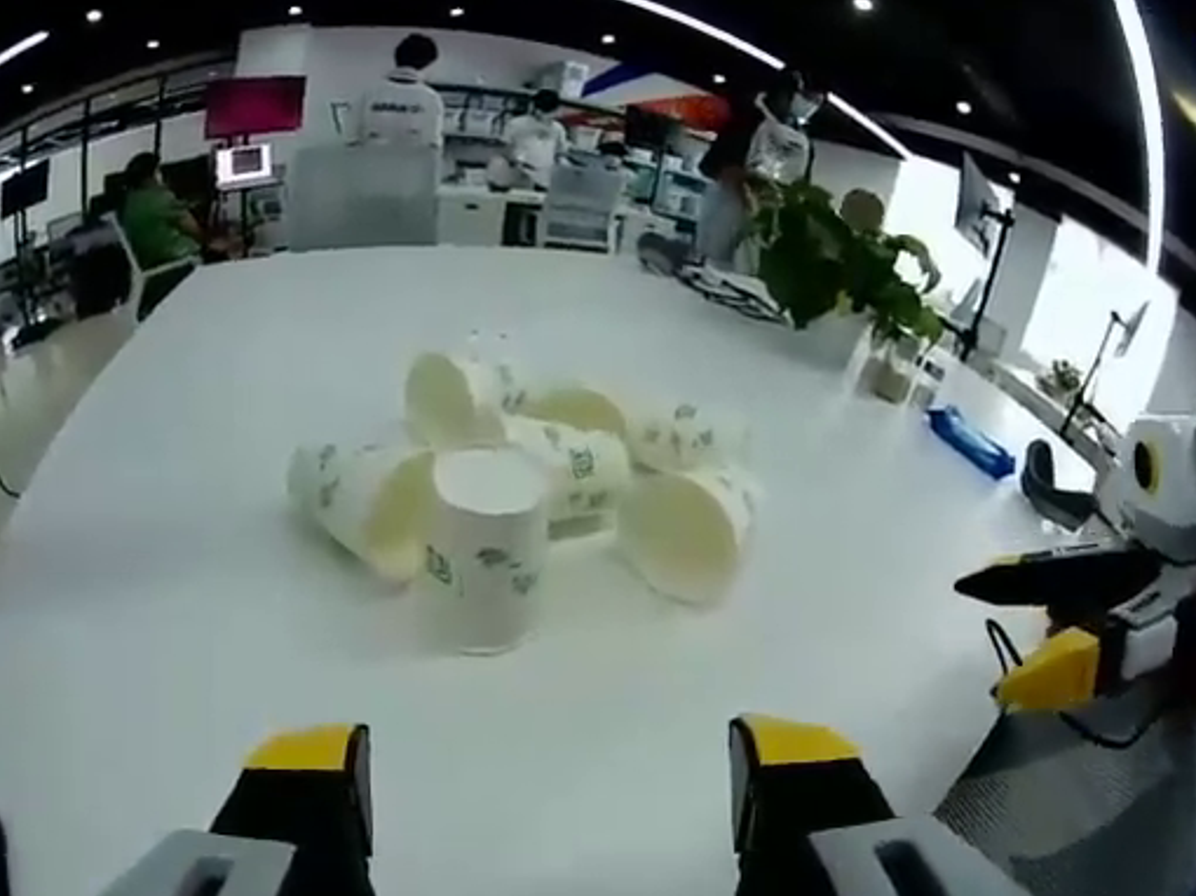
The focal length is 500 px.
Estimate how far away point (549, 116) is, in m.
3.057
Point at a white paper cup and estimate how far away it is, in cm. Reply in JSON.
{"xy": [364, 496], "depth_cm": 23.3}
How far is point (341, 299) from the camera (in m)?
0.637
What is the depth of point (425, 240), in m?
1.353
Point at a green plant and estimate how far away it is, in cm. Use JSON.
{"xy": [824, 263], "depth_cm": 61.7}
